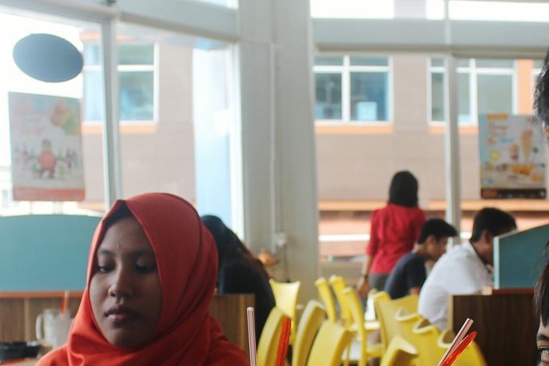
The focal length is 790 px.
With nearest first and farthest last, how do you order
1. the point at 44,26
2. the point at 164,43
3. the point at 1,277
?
the point at 1,277, the point at 44,26, the point at 164,43

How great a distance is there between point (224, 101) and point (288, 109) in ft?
1.93

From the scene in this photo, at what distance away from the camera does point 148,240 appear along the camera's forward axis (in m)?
1.54

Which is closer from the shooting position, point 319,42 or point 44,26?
point 44,26

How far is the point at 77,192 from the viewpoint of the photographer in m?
5.63

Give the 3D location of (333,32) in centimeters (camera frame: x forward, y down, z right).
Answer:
(742, -138, 55)

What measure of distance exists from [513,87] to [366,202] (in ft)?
6.20

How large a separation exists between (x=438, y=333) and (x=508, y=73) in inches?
229

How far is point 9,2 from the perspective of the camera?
547cm

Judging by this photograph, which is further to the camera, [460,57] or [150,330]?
[460,57]

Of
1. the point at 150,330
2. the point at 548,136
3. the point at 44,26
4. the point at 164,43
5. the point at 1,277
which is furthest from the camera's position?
the point at 164,43

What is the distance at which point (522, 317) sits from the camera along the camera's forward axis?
3087 mm

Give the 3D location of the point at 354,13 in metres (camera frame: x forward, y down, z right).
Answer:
(7.47, -1.57, 0.75)

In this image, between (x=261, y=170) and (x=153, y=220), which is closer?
(x=153, y=220)

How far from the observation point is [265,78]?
284 inches

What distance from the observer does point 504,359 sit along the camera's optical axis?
3.06 metres

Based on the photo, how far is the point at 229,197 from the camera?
728cm

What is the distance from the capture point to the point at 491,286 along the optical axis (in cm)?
427

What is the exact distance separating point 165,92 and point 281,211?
4.84ft

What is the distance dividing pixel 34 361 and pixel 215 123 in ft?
16.3

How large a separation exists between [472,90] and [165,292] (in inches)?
262

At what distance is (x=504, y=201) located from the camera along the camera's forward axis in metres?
7.48

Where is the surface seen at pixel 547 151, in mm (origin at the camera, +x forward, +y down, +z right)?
(801, -32, 278)
